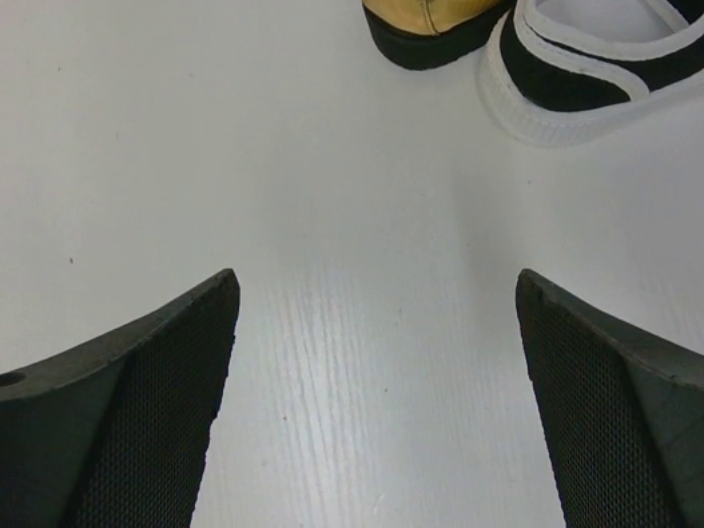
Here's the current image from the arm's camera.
<question>Lateral shift needed to align the end effector with the white sneaker near (651, 20)?
A) right by 0.135 m B) left by 0.135 m</question>
<answer>A) right by 0.135 m</answer>
<question>How far is the white sneaker near (651, 20) beyond where the jaws currently end, along the gripper axis?
A) 0.152 m B) 0.282 m</question>
<answer>A) 0.152 m</answer>
